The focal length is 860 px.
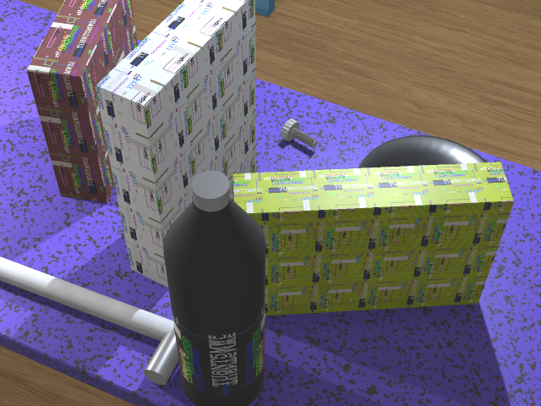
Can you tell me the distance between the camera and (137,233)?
36.93 inches

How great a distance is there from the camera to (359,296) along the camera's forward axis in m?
0.950

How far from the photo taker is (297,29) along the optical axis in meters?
2.320

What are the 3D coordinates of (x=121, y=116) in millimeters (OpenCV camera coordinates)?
(-138, -80, 799)

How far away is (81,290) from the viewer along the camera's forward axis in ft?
3.143

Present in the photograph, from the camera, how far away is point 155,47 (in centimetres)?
82.1

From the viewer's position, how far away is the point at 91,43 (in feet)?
3.105

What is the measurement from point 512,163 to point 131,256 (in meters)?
0.510

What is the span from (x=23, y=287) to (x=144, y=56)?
1.064ft

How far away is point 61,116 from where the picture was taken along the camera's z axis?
96.4cm

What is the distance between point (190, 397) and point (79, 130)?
324 mm

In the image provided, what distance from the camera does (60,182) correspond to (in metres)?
1.056

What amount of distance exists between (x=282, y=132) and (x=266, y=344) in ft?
1.015

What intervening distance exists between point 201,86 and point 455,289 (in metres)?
0.361

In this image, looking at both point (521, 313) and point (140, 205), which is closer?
point (140, 205)

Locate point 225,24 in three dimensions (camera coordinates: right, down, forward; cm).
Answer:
(-4.5, -17.7, 84.9)

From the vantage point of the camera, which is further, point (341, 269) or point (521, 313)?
point (521, 313)

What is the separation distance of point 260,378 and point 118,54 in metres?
0.421

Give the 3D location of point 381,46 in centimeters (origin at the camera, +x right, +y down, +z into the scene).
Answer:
(29.6, -41.8, 228.0)

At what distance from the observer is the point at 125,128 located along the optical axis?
80.9cm
